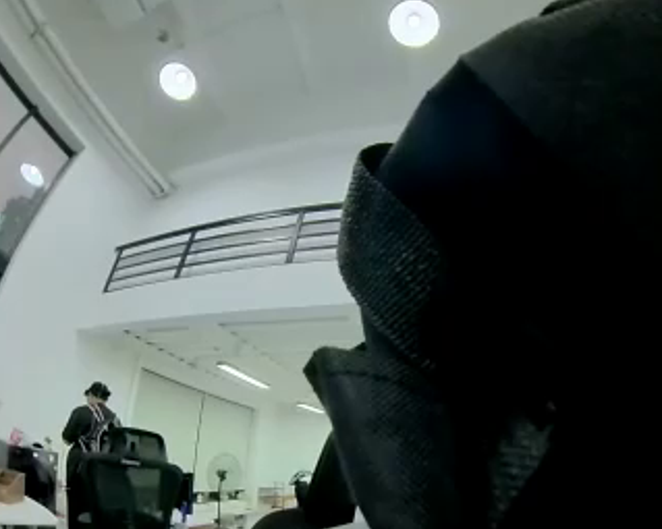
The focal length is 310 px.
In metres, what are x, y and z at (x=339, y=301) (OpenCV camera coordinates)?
(0.063, 0.306, 2.700)

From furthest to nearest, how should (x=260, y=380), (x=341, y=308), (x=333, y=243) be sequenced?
(x=260, y=380) > (x=333, y=243) > (x=341, y=308)

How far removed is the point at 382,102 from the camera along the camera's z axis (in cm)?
420.1

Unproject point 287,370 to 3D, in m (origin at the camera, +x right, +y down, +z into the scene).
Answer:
(-0.739, 1.600, 4.933)

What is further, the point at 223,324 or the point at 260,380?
the point at 260,380

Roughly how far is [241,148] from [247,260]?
193.6cm

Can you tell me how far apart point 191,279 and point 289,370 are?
2214 millimetres

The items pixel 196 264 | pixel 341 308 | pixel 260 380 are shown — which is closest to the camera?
pixel 341 308

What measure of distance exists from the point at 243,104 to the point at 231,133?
1.382 feet

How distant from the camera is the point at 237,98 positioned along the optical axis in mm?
4613

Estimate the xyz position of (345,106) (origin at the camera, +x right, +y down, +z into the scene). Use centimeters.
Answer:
(8.9, -209.6, 432.2)

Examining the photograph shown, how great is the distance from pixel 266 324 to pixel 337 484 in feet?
11.44

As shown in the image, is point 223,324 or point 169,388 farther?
point 169,388

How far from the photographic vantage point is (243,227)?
12.872 feet

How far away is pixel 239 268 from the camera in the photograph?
3513mm

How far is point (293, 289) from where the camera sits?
2929mm

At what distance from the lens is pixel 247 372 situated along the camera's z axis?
495.3cm

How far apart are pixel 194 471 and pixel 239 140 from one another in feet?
17.62

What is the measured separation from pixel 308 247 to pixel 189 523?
2.77m

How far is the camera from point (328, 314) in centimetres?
288.7

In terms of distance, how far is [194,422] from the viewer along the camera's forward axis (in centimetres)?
550.4

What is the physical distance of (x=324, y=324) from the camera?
355.1cm
